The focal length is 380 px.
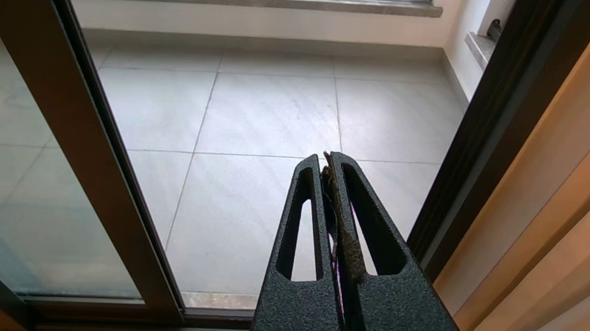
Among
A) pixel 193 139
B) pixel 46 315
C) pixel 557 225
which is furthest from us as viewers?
pixel 193 139

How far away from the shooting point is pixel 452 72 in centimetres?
201.8

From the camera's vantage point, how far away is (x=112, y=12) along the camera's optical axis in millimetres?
2150

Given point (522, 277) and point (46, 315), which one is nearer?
point (522, 277)

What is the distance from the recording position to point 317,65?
2.142 meters

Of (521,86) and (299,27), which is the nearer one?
(521,86)

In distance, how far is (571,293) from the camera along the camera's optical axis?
0.450 metres

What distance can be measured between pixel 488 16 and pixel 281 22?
1.038 meters

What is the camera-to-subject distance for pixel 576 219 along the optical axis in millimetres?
432

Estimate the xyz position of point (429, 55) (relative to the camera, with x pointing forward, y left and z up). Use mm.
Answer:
(2183, -767, 628)

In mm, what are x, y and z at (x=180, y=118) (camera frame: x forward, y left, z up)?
(1808, 537, 222)

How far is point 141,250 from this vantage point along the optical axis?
31.96 inches

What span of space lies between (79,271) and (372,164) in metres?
1.172

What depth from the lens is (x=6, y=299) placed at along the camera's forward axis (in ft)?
3.033

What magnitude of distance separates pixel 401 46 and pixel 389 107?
0.476 metres

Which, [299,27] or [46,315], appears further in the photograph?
[299,27]

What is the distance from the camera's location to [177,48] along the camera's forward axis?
2210 mm

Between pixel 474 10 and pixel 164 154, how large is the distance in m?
1.554

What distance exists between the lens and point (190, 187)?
1539 millimetres

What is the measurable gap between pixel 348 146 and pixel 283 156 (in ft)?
0.992

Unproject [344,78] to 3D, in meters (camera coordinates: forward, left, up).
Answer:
(2.068, -0.267, 0.466)

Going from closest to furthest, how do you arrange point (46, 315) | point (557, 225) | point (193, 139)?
1. point (557, 225)
2. point (46, 315)
3. point (193, 139)

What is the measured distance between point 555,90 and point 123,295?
1044mm
